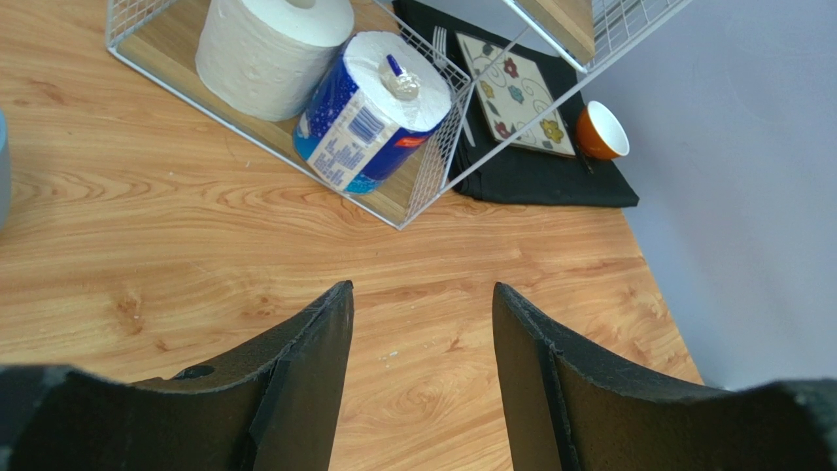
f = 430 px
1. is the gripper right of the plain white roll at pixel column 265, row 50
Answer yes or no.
yes
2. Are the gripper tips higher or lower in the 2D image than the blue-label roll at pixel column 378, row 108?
lower
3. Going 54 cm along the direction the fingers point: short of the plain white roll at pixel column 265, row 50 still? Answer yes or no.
no
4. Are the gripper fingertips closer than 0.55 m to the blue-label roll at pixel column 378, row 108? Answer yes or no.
yes
